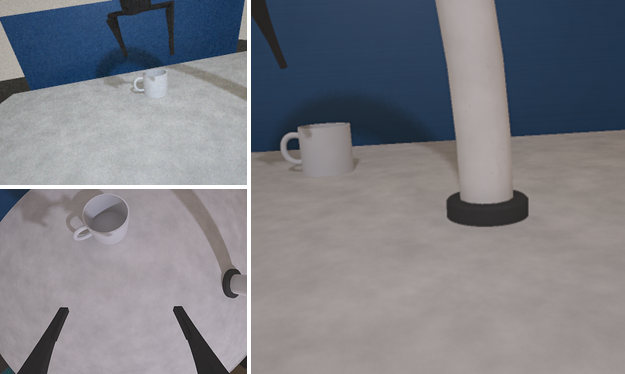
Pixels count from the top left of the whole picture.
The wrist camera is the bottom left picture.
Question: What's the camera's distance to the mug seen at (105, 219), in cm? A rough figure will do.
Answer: Approx. 28cm.

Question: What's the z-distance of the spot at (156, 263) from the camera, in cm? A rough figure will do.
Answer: Approx. 29cm.

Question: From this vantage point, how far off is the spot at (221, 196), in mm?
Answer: Approx. 276mm.

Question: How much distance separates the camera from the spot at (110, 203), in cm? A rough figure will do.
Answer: Approx. 24cm.

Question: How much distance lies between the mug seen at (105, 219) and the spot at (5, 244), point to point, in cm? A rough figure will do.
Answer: Approx. 36cm.

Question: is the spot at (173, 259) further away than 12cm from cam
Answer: Yep.

